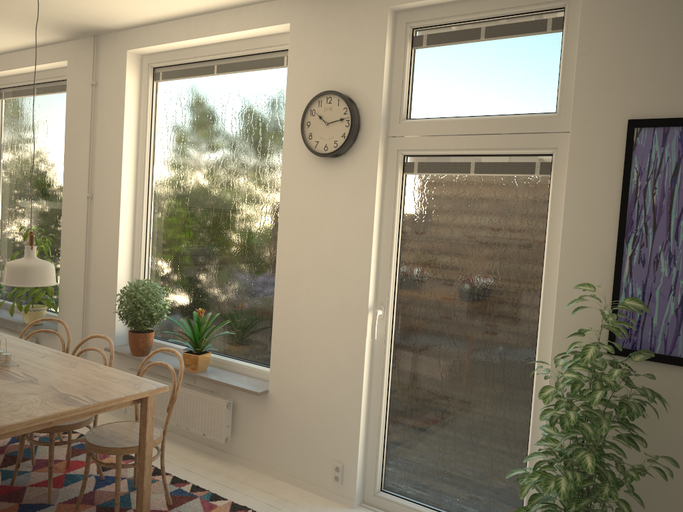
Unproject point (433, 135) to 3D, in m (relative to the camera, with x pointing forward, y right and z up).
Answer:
(3.11, 0.48, 0.61)

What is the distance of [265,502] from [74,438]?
1.54 metres

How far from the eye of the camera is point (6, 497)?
10.3 ft

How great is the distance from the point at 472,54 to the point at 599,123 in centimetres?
77

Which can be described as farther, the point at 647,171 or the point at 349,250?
the point at 349,250

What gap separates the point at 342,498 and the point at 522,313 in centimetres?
147

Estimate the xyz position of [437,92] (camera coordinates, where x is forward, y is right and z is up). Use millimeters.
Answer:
(3117, 508, 840)

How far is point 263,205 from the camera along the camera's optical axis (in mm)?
3881

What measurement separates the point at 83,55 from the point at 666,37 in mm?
4130

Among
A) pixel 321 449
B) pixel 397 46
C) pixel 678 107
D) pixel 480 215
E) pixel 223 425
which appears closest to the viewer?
pixel 678 107

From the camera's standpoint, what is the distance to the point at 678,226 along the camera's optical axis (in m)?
2.39

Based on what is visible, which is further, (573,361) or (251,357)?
(251,357)

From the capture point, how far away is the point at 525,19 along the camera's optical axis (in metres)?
2.86

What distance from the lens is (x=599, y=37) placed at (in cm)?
256

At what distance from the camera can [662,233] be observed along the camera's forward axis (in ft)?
7.94

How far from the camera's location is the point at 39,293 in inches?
190

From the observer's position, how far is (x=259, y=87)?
3.89 m

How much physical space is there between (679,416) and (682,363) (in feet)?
0.73

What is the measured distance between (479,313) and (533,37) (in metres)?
1.37

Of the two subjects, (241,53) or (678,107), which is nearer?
(678,107)

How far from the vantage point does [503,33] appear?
2.92m

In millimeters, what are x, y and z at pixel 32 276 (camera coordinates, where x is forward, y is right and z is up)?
(2608, -1363, -109)

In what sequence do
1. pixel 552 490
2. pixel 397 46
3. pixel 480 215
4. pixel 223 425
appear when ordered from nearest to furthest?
pixel 552 490 → pixel 480 215 → pixel 397 46 → pixel 223 425
